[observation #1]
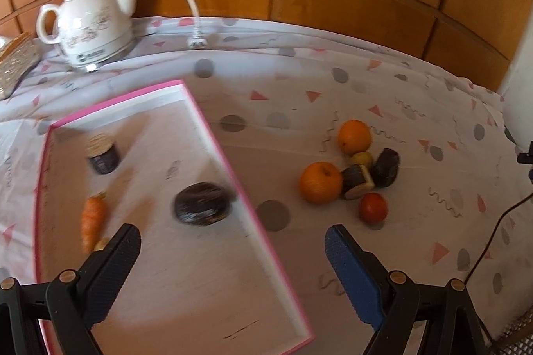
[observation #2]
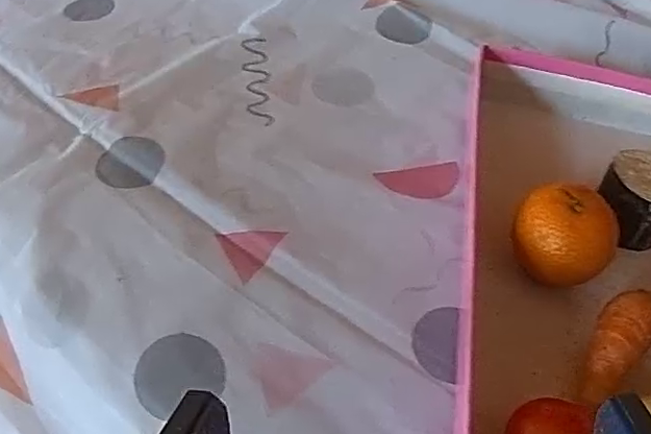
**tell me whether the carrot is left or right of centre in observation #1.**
left

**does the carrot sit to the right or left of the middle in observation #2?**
right

